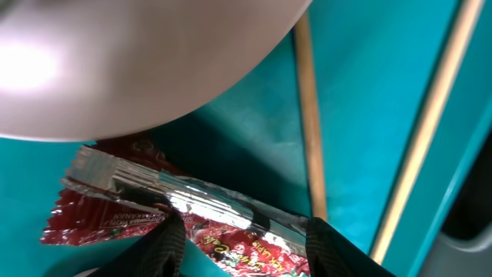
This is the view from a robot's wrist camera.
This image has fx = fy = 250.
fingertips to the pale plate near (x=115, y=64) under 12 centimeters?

Yes.

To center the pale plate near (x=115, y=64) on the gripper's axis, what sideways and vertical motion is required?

Left: 4.4 centimeters, up: 5.7 centimeters.

